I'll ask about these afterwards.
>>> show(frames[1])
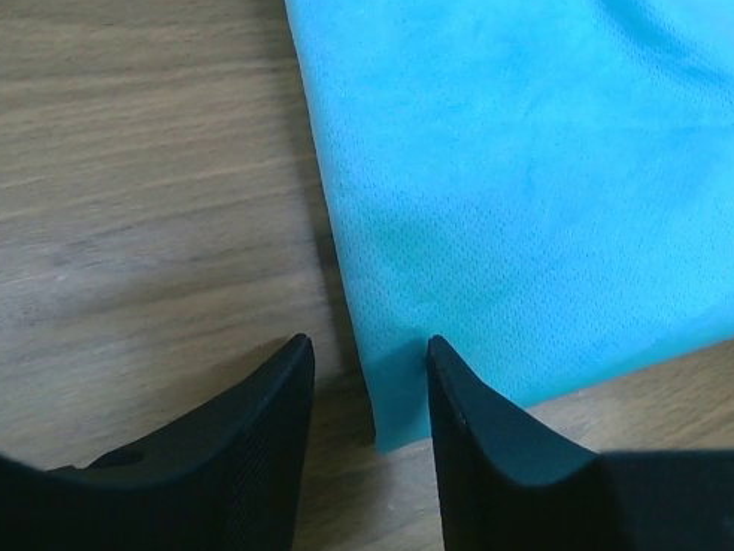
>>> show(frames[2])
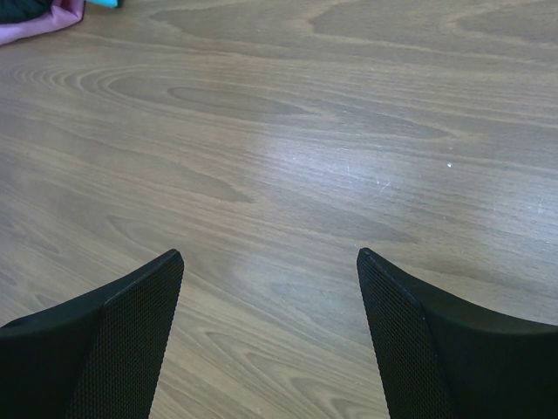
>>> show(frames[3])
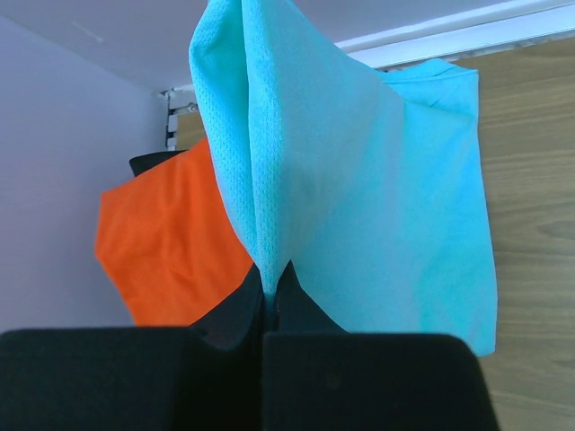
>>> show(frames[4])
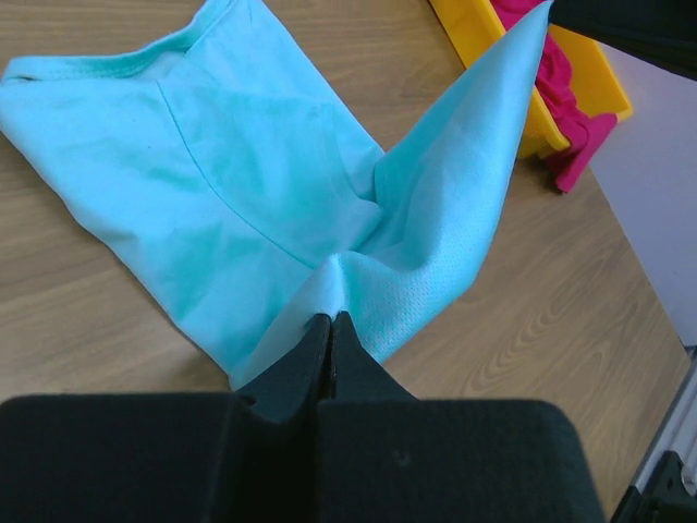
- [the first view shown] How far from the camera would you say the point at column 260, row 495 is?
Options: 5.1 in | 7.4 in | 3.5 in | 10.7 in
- 3.5 in
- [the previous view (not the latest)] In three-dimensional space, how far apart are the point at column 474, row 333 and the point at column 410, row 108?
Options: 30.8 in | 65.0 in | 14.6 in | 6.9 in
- 6.9 in
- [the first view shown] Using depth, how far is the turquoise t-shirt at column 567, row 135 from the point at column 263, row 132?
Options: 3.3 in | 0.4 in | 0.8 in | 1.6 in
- 3.3 in
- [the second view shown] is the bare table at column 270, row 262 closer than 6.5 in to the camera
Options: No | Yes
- No
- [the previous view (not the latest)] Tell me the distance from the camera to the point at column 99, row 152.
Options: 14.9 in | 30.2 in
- 14.9 in
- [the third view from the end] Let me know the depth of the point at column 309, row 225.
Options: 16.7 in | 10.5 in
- 10.5 in
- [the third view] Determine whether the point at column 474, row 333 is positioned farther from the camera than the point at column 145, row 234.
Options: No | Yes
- No
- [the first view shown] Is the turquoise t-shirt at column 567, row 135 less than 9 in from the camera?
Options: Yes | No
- Yes
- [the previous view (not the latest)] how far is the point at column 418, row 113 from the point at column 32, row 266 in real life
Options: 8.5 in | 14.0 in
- 14.0 in
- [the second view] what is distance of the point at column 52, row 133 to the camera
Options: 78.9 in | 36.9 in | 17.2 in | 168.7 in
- 17.2 in
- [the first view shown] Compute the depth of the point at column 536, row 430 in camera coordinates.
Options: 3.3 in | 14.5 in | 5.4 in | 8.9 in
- 3.3 in
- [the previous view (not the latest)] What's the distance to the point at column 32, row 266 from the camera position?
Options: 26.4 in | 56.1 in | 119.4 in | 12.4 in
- 12.4 in
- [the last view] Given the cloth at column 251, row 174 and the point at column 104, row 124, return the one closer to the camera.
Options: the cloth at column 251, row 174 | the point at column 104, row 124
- the point at column 104, row 124
